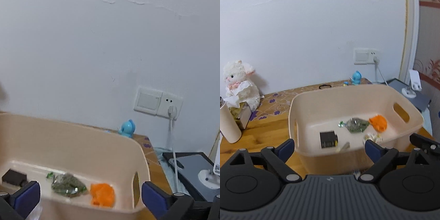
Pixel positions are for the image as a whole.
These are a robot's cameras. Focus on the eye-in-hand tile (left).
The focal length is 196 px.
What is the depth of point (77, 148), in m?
0.40
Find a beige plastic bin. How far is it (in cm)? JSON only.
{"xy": [68, 139], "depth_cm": 39.0}
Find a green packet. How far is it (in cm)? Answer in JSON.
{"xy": [68, 185], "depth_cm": 35.7}
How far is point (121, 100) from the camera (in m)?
0.67
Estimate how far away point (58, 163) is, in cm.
41.5
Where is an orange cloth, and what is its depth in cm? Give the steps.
Pixel: (102, 194)
Endpoints: (90, 195), (115, 195)
Size in the image = 115 - 90 = 25 px
Physical size ≈ 4.6 cm
Distance from the camera = focal length × physical size / size in the image = 196 × 4.6 / 25 = 36.1 cm
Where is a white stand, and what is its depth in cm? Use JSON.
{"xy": [209, 178], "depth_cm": 56.8}
